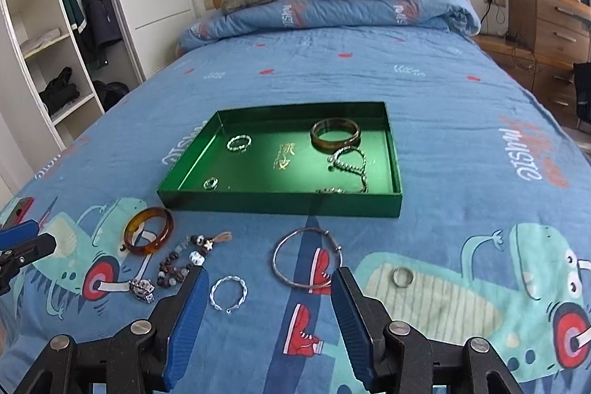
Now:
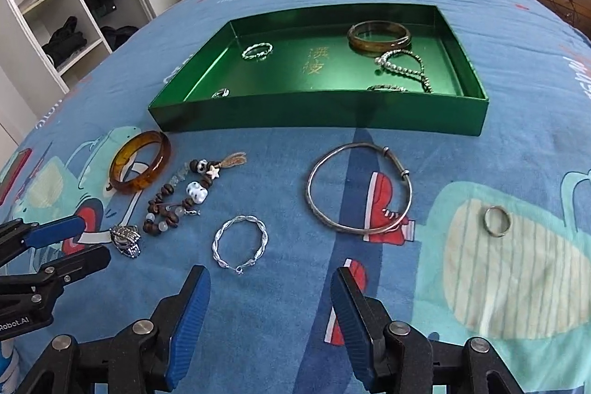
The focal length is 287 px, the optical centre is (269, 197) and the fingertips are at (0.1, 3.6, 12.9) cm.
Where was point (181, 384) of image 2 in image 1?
[179, 384]
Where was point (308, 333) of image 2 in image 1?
[273, 348]
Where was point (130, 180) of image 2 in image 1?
[142, 245]
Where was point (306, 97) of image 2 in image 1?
[274, 195]
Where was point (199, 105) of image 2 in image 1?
[196, 192]
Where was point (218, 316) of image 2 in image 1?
[215, 339]
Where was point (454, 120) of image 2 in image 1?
[378, 209]
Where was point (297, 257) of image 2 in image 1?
[266, 303]
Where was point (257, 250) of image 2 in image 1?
[240, 298]
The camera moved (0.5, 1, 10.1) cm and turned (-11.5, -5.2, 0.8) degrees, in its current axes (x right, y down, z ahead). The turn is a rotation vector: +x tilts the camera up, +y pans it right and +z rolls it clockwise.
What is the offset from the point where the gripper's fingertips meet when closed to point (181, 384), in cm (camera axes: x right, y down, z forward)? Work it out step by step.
Same point in image 1: (179, 384)
Lens distortion: too large to triangulate
Estimated depth ~ 14.2 cm
Right of the camera ~ -5.4 cm
Down from the camera ~ 11.4 cm
Offset = (right, down, depth) - fingertips = (-5.4, 11.4, 14.2) - (0.1, 3.6, 12.9) = (-5.5, 7.8, 1.3) cm
Is that point where the fingertips would close? no
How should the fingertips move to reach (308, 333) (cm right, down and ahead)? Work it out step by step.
Same point in image 1: (273, 348)
Lens distortion: too large to triangulate
Estimated depth ~ 14.0 cm
Right of the camera ~ 2.1 cm
Down from the camera ~ 7.3 cm
Offset = (right, down, depth) - fingertips = (2.1, 7.3, 14.0) - (0.1, 3.6, 12.9) = (2.0, 3.7, 1.1) cm
Is that point where the fingertips would close? no
